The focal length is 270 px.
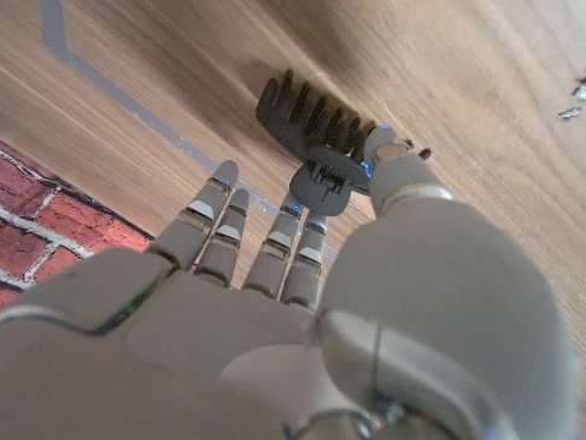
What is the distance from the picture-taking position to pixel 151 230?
0.426 m

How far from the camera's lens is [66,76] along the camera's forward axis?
9.10 inches

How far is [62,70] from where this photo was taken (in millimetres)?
227

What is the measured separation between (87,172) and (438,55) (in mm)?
409

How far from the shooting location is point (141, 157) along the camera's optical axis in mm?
286

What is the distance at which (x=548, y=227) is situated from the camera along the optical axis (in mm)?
199

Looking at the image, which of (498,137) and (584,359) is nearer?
(498,137)

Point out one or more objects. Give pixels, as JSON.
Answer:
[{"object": "dark toothed clip", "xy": [315, 128]}]

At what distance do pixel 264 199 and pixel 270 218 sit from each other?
28 mm

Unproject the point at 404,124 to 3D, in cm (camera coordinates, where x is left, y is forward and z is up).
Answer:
(-6.8, 17.4, 5.4)

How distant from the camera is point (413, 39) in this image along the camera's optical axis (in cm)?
14.2

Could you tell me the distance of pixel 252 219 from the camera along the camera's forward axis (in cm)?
30.9

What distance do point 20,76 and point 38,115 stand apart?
48 millimetres

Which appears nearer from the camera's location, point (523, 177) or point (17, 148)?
point (523, 177)

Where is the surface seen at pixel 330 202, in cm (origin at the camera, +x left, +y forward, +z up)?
(-2.1, 16.2, 0.9)

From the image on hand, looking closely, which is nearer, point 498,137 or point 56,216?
point 498,137

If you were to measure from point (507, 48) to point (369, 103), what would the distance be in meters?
0.064

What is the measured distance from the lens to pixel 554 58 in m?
0.132
